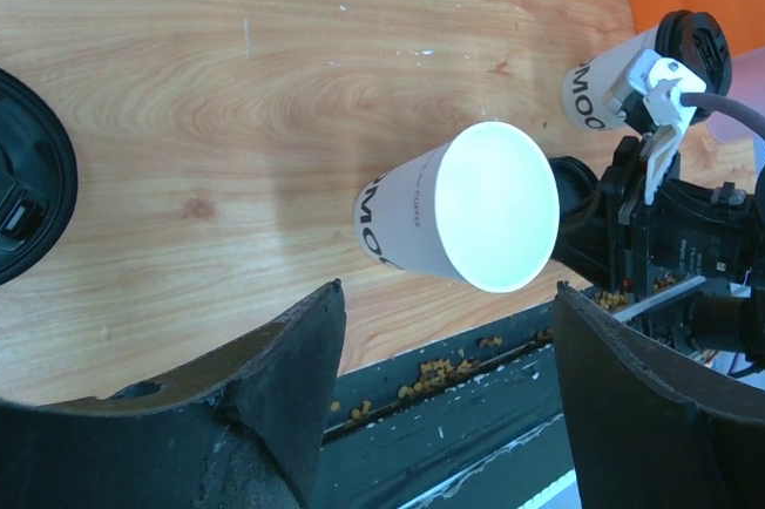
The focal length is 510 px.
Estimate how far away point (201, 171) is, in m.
0.28
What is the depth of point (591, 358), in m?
0.11
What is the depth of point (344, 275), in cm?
32.7
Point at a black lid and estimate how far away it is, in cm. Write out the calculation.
Location: (9, 151)
Edge pixels: (11, 76), (11, 278)
Size in pixels = 278 - 76 = 202 px
Physical size ~ 7.6 cm
Distance = focal length * physical size / size in pixels = 510 * 7.6 / 202 = 19.2 cm
